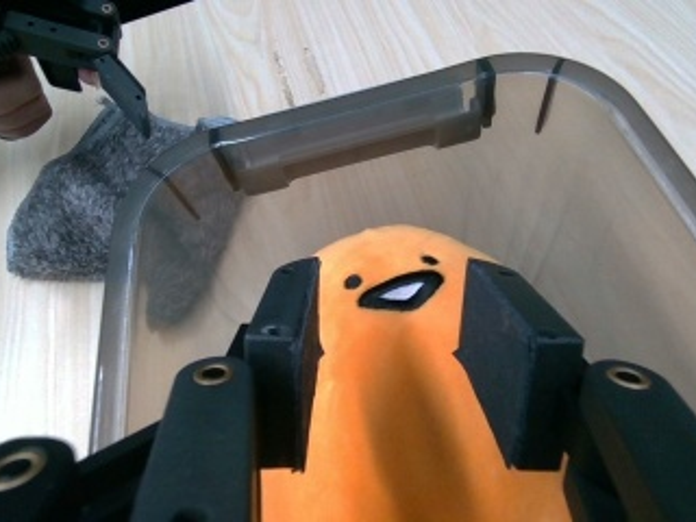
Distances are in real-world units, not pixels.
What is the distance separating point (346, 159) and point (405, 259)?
1.90 inches

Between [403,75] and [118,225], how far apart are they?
26.1cm

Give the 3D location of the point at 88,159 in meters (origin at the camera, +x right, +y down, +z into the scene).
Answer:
(-0.173, -0.067, 0.312)

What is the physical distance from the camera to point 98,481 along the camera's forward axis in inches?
2.37

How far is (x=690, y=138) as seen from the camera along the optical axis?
281 millimetres

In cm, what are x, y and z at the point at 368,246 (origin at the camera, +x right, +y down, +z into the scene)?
(0.7, -0.5, 16.2)

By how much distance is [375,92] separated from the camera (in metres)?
0.17

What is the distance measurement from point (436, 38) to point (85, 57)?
0.24 meters

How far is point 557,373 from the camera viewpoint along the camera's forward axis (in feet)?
0.24

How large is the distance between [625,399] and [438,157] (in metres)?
0.13

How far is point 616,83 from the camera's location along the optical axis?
0.14 m

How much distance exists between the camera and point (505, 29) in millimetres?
352

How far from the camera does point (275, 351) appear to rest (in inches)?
2.82

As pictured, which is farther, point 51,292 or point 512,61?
point 51,292

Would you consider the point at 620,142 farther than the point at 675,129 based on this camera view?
No

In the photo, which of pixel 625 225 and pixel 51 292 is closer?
pixel 625 225

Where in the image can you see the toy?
(390, 414)

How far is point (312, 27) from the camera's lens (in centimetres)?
38.8
